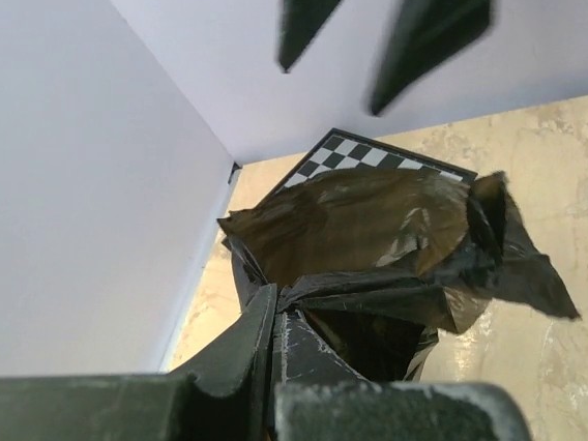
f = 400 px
<question>From the camera's point of view, which is nearer: pixel (352, 51) or pixel (260, 95)?
1) pixel (352, 51)
2) pixel (260, 95)</question>
<answer>1)</answer>
<question>From the camera's point of view, which is nearer: pixel (393, 159) or pixel (31, 124)?
1) pixel (393, 159)
2) pixel (31, 124)</question>
<answer>2)</answer>
<question>From the camera's point of view, which is nearer: pixel (96, 5) or pixel (46, 326)?
1) pixel (96, 5)
2) pixel (46, 326)</question>
<answer>2)</answer>
<question>What is the Euclidean distance between pixel (31, 124) and pixel (260, 95)?
1) 39 cm
2) 6 cm
3) 21 cm
4) 11 cm</question>
<answer>1)</answer>
